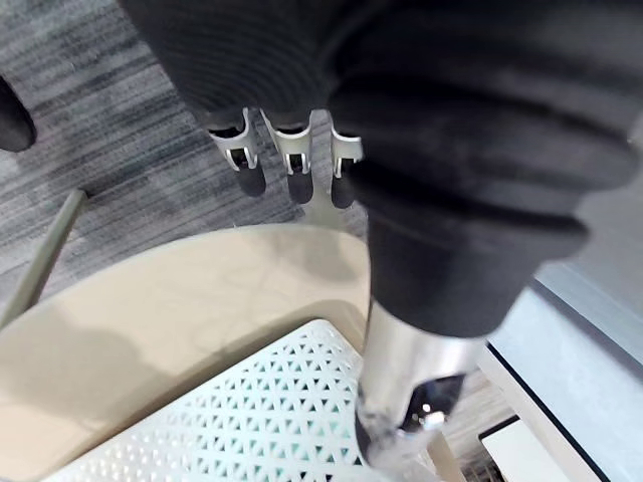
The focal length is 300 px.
The actual distance between the spot at [10, 190] and the spot at [80, 295] is close to 48.0 cm.
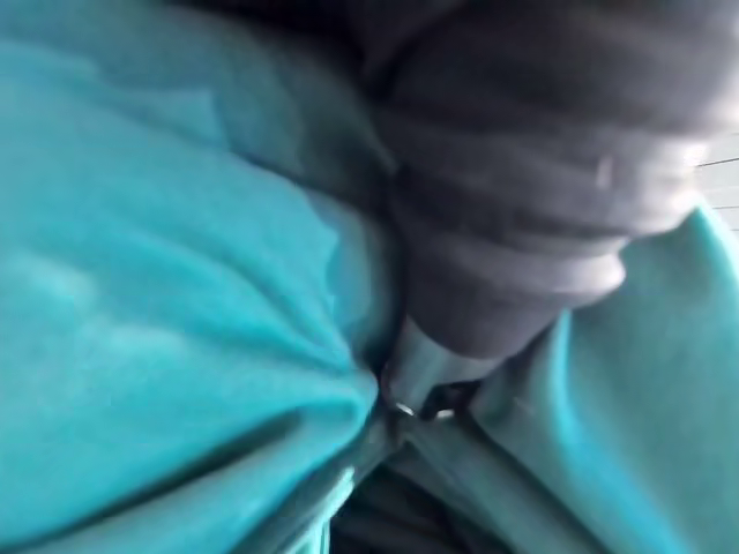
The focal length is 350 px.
The actual distance between the spot at [519, 77] and the spot at [649, 321] is close to 6.3 cm.
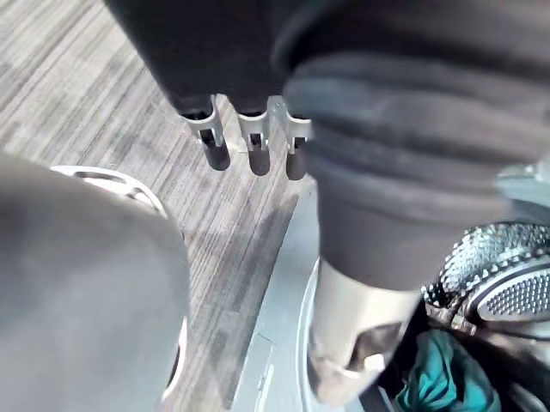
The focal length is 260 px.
The actual distance between the spot at [251, 272] and the spot at [97, 294] is close to 50.7 cm.
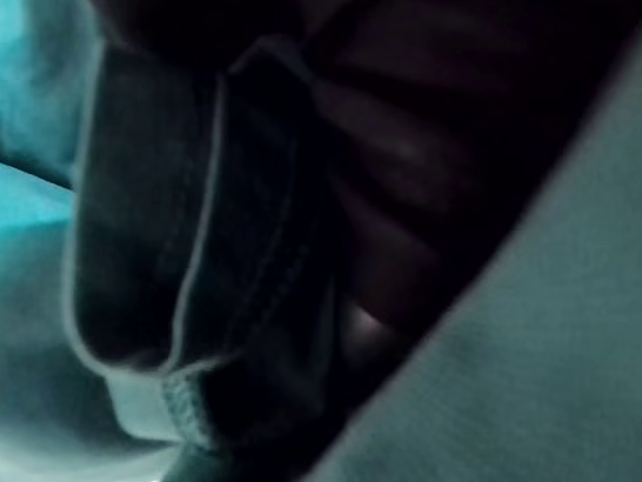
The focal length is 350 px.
The actual distance between the spot at [37, 463] and the spot at [231, 160] is close to 9.4 cm.
